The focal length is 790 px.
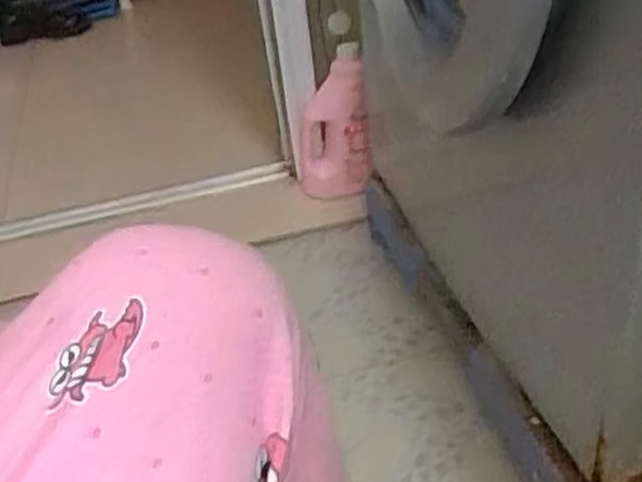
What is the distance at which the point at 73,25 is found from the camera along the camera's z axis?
2045mm

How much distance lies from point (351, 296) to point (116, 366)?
0.726 meters

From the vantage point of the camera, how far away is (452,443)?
781mm

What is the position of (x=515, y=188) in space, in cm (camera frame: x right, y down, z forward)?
(28.0, -7.6, 113.5)

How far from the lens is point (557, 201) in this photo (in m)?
1.110

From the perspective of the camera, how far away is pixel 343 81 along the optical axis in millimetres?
1141

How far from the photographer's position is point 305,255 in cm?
108.1

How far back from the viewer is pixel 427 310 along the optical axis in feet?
3.059

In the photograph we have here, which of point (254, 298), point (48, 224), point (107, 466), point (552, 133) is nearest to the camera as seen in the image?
point (107, 466)

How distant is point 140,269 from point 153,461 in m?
0.074

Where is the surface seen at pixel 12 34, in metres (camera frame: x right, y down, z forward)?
(-0.857, -0.574, 2.181)

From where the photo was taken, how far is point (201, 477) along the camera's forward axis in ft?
0.939

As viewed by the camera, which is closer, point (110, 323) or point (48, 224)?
point (110, 323)

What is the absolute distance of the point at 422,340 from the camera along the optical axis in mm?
910

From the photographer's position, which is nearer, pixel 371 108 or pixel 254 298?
pixel 254 298

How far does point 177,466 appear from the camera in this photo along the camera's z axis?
11.10 inches

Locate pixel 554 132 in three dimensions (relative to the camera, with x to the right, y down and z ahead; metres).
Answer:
(0.315, -0.147, 1.065)

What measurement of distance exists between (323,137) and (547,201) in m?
0.346

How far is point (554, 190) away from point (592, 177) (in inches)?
2.36

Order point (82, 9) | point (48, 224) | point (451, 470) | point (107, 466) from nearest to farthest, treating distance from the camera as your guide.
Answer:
point (107, 466) → point (451, 470) → point (48, 224) → point (82, 9)

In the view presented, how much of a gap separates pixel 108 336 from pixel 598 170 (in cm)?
90.2

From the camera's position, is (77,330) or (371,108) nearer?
(77,330)

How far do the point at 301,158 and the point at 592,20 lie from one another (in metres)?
0.648
